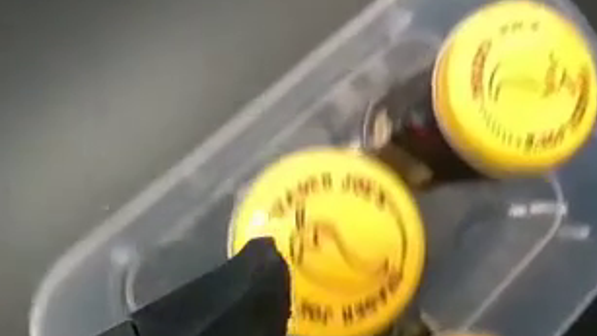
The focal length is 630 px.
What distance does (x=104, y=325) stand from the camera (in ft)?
0.86

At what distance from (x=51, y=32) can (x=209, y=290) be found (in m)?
0.21

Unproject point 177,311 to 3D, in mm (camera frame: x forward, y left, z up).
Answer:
(80, 14, -17)

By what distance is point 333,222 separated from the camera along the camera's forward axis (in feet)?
0.52

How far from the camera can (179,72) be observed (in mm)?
273

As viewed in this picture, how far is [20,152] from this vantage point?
0.867 ft

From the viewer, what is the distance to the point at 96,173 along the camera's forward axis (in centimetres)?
26.7

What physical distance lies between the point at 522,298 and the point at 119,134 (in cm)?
18.2

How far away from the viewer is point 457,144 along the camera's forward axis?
172 mm

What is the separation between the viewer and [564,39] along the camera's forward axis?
0.17m

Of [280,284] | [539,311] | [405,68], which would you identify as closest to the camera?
[280,284]

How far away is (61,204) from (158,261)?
42 mm

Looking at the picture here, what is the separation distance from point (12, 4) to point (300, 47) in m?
0.11

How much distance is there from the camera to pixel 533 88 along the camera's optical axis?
0.17 meters

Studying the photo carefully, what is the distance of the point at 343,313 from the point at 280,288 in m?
0.06

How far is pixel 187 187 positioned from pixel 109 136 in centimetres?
3.6

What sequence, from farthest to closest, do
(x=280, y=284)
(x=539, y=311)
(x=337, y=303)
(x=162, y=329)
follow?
(x=539, y=311) → (x=337, y=303) → (x=280, y=284) → (x=162, y=329)

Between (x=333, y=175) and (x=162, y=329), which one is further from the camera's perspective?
(x=333, y=175)

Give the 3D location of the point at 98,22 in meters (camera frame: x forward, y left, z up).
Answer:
(0.271, 0.077, 0.058)

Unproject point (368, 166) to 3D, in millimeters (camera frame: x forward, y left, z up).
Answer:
(163, -19, 0)

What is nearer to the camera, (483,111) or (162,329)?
(162,329)

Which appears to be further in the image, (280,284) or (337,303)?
(337,303)

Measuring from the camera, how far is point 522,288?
27.5cm
